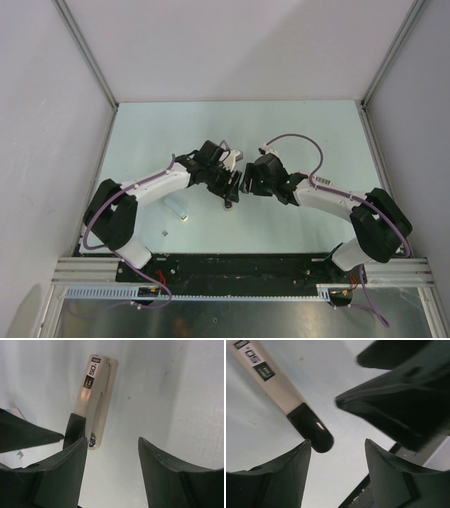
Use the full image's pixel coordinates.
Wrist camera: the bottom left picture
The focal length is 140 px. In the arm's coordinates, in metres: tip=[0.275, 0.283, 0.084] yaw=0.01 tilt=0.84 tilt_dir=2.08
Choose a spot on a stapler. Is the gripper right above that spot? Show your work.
Stapler: at (94, 399)
Going straight down, the gripper lands at: (133, 429)
Offset right in the picture ≈ -0.040 m
Offset up in the picture ≈ 0.044 m
Picture right, in the arm's axes = (cos(yaw), sin(yaw)) = (cos(0.01), sin(0.01)) = (1.000, 0.010)
Picture up, in the arm's axes = (-sin(yaw), cos(yaw)) = (-0.010, 1.000)
Move = offset right × picture right + offset up × picture up = -0.040 × (1.000, 0.010) + 0.044 × (-0.010, 1.000) = (-0.040, 0.044) m
Goal = tip + move = (0.275, 0.283) + (-0.040, 0.044) = (0.235, 0.327) m
Length of the move = √((-0.040)² + 0.044²) = 0.059 m
Lined up (within 0.02 m)? 0.059 ≥ 0.02, so no
